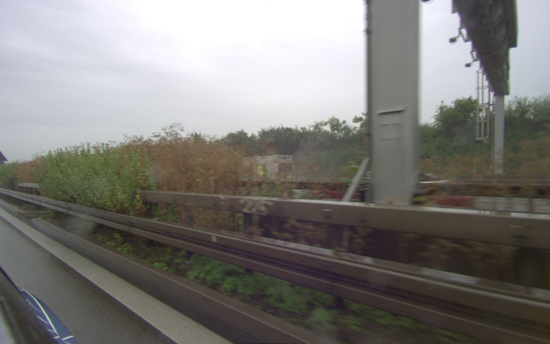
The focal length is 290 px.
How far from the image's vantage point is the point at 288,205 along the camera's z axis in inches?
236

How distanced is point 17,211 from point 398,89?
50.4ft

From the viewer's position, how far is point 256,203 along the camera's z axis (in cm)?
563

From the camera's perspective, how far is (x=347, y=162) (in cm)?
501

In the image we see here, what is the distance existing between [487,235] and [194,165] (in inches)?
194

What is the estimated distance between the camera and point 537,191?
352cm

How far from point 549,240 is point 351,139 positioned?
3308cm

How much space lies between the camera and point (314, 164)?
17.9 feet

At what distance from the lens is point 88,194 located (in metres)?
5.83

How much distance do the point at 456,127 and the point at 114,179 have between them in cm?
2672

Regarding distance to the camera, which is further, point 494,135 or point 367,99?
point 494,135

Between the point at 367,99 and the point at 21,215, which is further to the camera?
the point at 21,215

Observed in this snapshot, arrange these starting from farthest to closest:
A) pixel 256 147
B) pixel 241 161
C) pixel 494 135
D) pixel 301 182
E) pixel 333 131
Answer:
pixel 333 131 > pixel 494 135 > pixel 256 147 > pixel 241 161 > pixel 301 182

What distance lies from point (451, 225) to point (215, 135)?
4093mm

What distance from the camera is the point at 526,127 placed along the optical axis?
856 inches

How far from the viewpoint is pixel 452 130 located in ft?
80.4

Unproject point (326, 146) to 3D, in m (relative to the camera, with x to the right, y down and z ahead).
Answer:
(6.30, -2.66, 32.38)

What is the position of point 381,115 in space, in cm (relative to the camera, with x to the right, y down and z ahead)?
(139, -68, 358)

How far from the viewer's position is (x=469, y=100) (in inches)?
935

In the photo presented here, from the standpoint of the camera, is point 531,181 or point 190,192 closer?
point 531,181

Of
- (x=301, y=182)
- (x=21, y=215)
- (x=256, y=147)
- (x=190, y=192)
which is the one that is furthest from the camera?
(x=21, y=215)

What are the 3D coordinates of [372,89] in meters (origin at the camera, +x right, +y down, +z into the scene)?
(1.31, -1.02, 3.70)

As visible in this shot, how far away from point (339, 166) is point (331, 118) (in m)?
27.4
